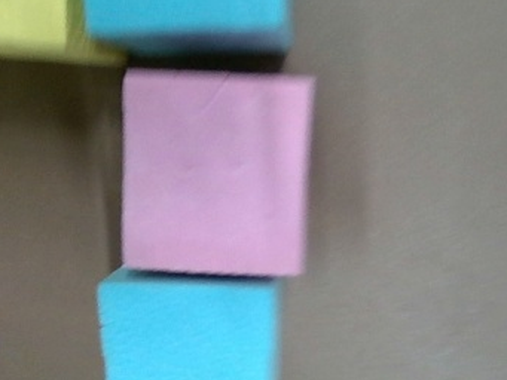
Quick check: is the pink block @ 214,140 narrow enough for fingers that open to 3 cm?
A: No
B: Yes
-> A: No
quick one: in the image, would the light blue block @ 188,342 go down or up to get to the pink block @ 214,140?
A: up
B: down
-> A: up
